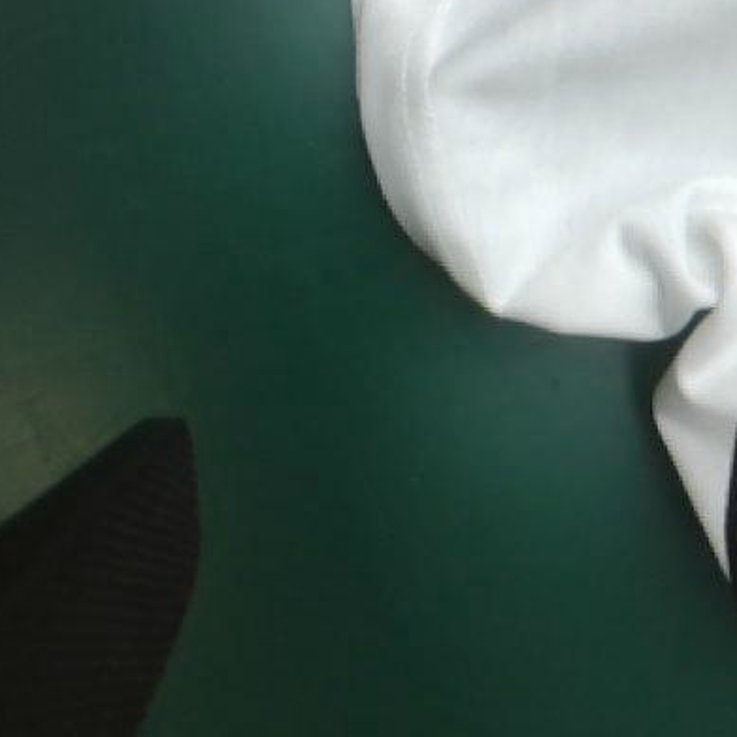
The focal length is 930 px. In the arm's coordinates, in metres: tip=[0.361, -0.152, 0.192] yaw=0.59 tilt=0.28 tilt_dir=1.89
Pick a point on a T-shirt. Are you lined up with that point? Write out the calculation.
T-shirt: at (715, 78)
Where the gripper would land: (436, 333)
Error right in the image ≈ 0.066 m
Error up in the image ≈ 0.058 m
Image right, in the arm's axes = (cos(yaw), sin(yaw)) = (cos(0.59), sin(0.59)) = (0.831, 0.556)
Image up, in the arm's axes = (-sin(yaw), cos(yaw)) = (-0.556, 0.831)
Move = error right × image right + error up × image up = 0.066 × (0.831, 0.556) + 0.058 × (-0.556, 0.831) = (0.023, 0.085) m
Target = tip + move = (0.361, -0.152) + (0.023, 0.085) = (0.384, -0.067) m
Distance to move = √(0.023² + 0.085²) = 0.088 m
Lined up (within 0.02 m)? 0.088 ≥ 0.02, so no
